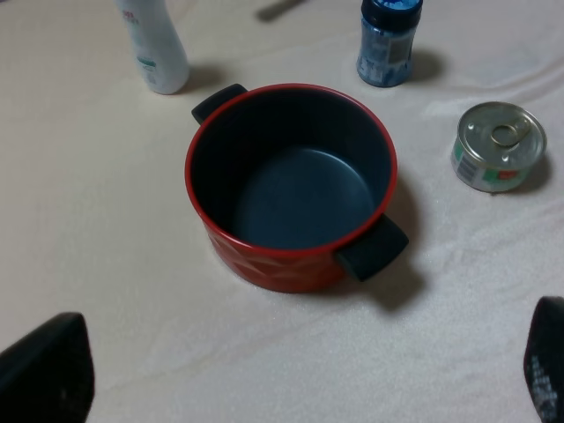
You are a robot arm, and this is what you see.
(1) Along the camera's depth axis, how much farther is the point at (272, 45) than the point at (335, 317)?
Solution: 14.5 centimeters
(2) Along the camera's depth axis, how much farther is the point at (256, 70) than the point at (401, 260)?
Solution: 10.7 centimeters
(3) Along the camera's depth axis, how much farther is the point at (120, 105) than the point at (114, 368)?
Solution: 12.5 centimeters
